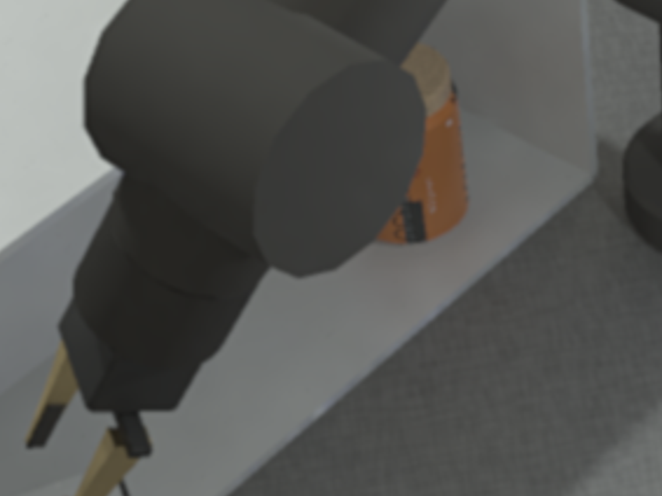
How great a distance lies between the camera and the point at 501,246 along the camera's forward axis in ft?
4.938

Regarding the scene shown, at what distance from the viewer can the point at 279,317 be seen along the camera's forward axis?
4.871 ft

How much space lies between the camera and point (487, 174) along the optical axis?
1555mm

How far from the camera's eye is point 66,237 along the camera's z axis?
145.0cm

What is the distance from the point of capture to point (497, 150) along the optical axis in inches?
61.80

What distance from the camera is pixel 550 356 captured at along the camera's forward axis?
144.2 centimetres

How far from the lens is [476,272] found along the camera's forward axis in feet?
4.894

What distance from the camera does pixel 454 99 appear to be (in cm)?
146.9
